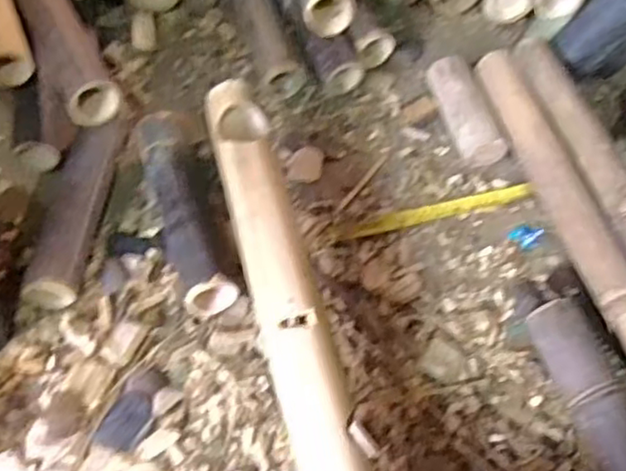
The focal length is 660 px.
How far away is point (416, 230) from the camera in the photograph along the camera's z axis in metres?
0.802

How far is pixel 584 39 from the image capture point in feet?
2.647

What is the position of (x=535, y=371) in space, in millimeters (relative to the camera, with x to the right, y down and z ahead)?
(234, 143, 700)

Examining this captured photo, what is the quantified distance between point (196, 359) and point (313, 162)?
0.946 feet

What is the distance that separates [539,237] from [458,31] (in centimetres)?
38.3

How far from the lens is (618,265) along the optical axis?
707mm

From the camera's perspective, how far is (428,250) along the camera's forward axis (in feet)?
2.577

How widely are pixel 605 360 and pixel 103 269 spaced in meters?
0.557

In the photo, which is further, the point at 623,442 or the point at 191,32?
the point at 191,32

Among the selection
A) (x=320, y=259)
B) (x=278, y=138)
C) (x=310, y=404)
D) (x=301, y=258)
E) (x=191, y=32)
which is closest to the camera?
(x=310, y=404)

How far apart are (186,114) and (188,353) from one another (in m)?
0.352

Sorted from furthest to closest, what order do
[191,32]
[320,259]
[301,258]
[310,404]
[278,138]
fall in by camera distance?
[191,32]
[278,138]
[320,259]
[301,258]
[310,404]

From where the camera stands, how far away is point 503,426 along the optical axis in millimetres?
664

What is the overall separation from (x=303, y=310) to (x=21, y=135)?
38.8 cm

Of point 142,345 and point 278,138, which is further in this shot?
point 278,138

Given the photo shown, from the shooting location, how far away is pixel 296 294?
24.67 inches

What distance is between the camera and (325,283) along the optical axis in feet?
2.439

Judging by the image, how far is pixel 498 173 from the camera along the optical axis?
0.855 metres

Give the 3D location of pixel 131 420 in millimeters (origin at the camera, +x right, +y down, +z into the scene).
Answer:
(-178, 181, 649)

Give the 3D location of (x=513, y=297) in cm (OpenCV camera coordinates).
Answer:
(22.8, 7.0, 75.3)

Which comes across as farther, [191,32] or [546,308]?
[191,32]

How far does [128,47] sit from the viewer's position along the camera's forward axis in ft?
3.044

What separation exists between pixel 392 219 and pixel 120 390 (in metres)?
0.368
